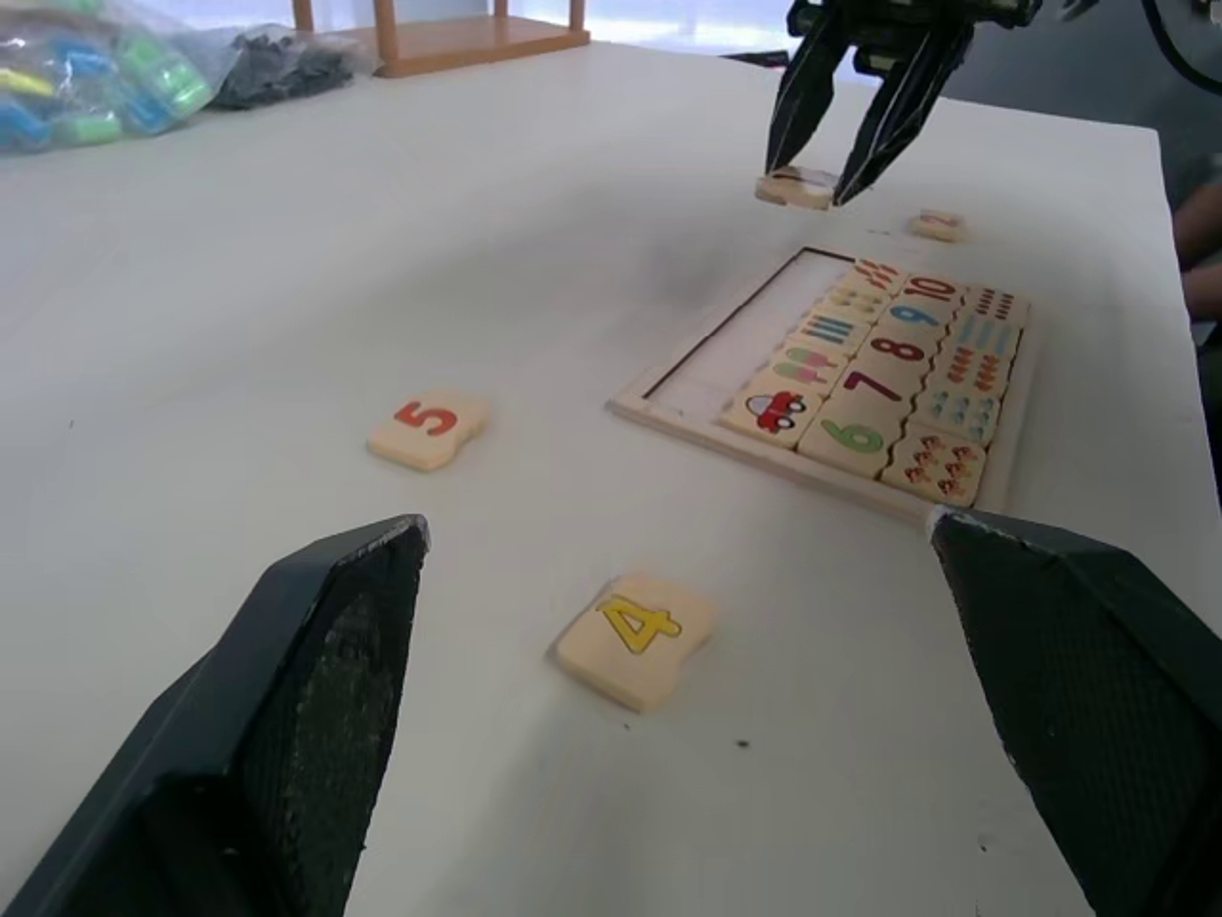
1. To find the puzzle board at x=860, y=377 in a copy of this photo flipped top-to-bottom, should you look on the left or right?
right
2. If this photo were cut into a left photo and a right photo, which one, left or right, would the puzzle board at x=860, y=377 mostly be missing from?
left
